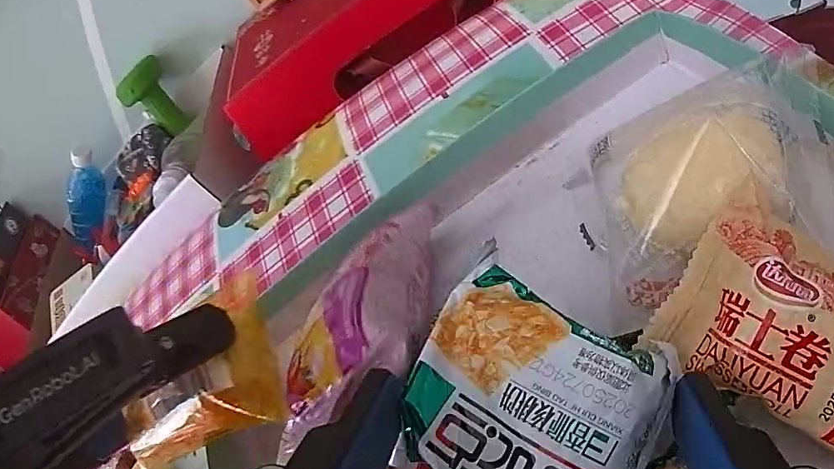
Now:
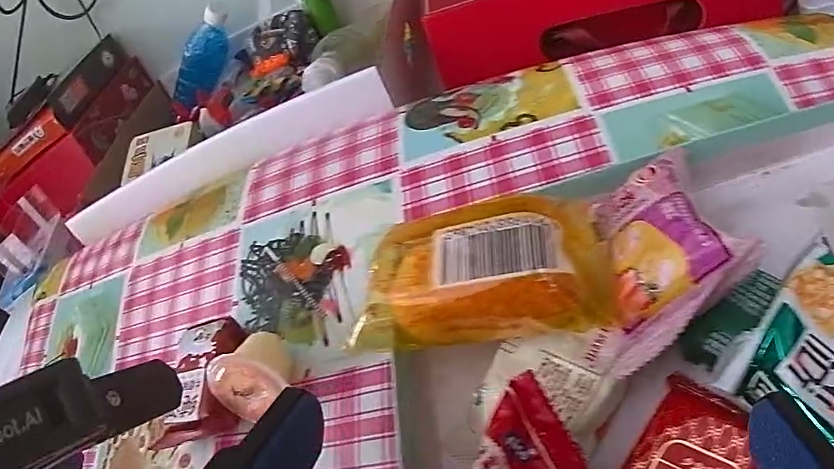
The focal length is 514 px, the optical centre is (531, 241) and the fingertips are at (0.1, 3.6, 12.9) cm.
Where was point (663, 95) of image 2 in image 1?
[421, 111]
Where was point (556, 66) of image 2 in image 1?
[331, 116]
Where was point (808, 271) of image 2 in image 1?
[457, 309]
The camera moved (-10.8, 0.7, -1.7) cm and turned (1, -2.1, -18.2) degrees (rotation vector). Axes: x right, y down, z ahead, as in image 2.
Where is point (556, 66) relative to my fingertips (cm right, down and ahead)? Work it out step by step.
In image 1: (331, 116)
Lens distortion: too large to triangulate
Estimated depth ≈ 34.1 cm
Right of the camera ≈ 1.8 cm
Down from the camera ≈ -12.2 cm
Offset = (right, down, depth) - fingertips = (1.8, -12.2, 34.1) - (0.1, 3.6, 12.9) = (1.7, -15.8, 21.2) cm
Is that point where the fingertips would close? no
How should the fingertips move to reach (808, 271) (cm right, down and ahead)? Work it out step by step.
In image 1: (457, 309)
Lens distortion: too large to triangulate
Estimated depth ≈ 15.1 cm
Right of the camera ≈ 9.1 cm
Down from the camera ≈ 1.0 cm
Offset = (right, down, depth) - fingertips = (9.1, 1.0, 15.1) - (0.1, 3.6, 12.9) = (9.0, -2.6, 2.2) cm
Is that point where the fingertips would close? no
